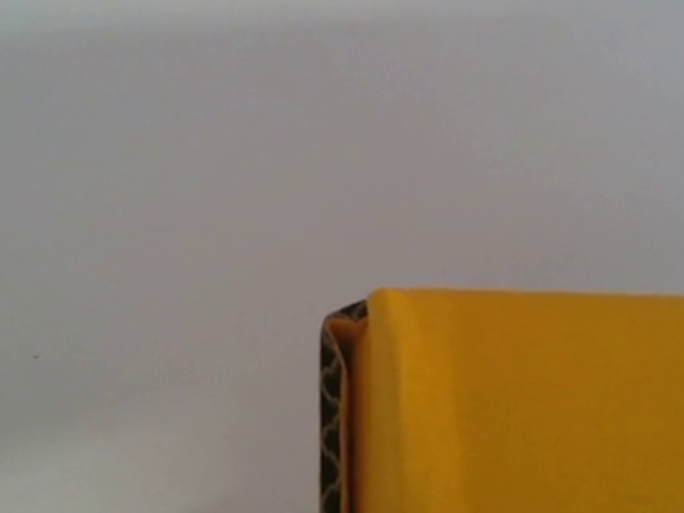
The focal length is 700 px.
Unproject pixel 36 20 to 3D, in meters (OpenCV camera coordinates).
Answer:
(-0.101, -0.078, 0.237)

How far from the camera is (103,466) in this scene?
0.19 meters

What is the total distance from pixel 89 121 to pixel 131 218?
3.6cm

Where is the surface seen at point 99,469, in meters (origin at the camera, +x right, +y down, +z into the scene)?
(-0.067, 0.059, 0.190)

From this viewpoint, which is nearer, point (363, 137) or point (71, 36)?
point (71, 36)

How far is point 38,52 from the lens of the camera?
0.765 ft

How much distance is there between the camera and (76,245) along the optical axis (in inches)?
8.38

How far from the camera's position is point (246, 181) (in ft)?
0.81

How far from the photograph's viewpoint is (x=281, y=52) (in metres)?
0.28

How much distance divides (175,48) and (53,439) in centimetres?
14.2

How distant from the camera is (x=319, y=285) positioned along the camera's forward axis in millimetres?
241

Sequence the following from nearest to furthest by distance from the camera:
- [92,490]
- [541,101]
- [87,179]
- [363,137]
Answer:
[92,490], [87,179], [363,137], [541,101]

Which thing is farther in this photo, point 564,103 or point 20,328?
point 564,103

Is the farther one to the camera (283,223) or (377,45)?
(377,45)

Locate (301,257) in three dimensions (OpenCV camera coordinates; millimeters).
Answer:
(-14, 1, 242)

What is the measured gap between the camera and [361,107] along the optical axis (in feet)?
0.92

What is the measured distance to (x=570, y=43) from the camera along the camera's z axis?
353mm

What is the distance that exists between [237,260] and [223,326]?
24 mm

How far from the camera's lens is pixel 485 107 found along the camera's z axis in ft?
1.01

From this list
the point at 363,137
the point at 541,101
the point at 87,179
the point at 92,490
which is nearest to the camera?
the point at 92,490

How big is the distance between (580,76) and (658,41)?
7.9 centimetres

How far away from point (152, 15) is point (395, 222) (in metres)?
0.12

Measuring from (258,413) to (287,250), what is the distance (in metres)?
0.06
